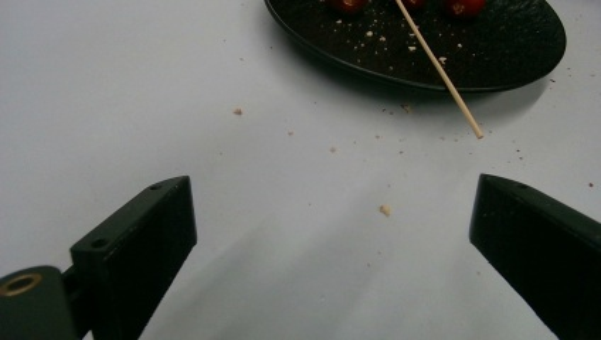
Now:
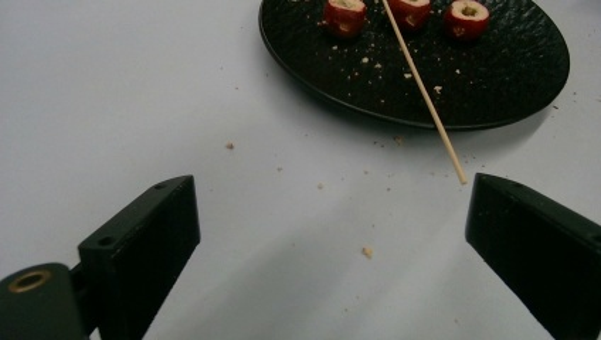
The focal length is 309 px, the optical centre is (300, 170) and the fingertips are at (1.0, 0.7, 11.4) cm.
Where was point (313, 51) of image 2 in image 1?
[319, 24]
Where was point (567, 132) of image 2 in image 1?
[566, 102]
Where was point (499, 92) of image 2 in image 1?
[501, 63]
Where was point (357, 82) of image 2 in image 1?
[364, 52]
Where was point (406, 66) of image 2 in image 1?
[409, 40]
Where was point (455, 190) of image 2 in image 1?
[466, 153]
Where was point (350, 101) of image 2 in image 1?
[361, 65]
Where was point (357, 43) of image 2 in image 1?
[361, 18]
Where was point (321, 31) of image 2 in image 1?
[324, 9]
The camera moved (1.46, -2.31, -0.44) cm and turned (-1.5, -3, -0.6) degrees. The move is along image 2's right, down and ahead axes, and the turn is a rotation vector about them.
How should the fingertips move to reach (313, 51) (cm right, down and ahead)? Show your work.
In image 1: (319, 24)
Lens distortion: small
Without the rotation = (319, 24) rotated by (1.5, 3, 0.6) degrees = (337, 14)
Shift in y = 14 - 51 = -37 px
Pixels from centre = 14 - 170 = -156 px
Depth = (focal length · move down - pixels from centre · move ahead) / shift = (309 · (-2.31) - (-156) · (-0.44)) / (-37) = (-713.79 - 68.64) / (-37) = -782.43 / (-37) = 21.1 cm
Right of the camera = (x - centre x) · depth / focal length = (313 - 300) · 21.1 / 309 = 0.9 cm
Down from the camera = (y - centre y) · depth / focal length = (51 - 170) · 21.1 / 309 = -8.1 cm
From the fingertips = (right, down, depth) - fingertips = (0.9, -8.1, 21.1) - (1.0, 0.7, 11.4) = (-0.1, -8.8, 9.7) cm
Would the fingertips close on that exact spot? no
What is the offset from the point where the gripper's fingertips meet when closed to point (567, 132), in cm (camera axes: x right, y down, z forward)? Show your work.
In image 1: (566, 102)
Lens distortion: small
Without the rotation = (566, 102) rotated by (1.5, 3, 0.6) degrees = (598, 93)
Shift in y = 93 - 132 = -39 px
Pixels from centre = 93 - 170 = -77 px
Depth = (focal length · move down - pixels from centre · move ahead) / shift = (309 · (-2.31) - (-77) · (-0.44)) / (-39) = (-713.79 - 33.88) / (-39) = -747.67 / (-39) = 19.2 cm
Right of the camera ≈ 16.8 cm
Down from the camera ≈ -2.4 cm
From the fingertips = (right, down, depth) - fingertips = (16.8, -2.4, 19.2) - (1.0, 0.7, 11.4) = (15.8, -3.1, 7.8) cm
Would the fingertips close on that exact spot? no
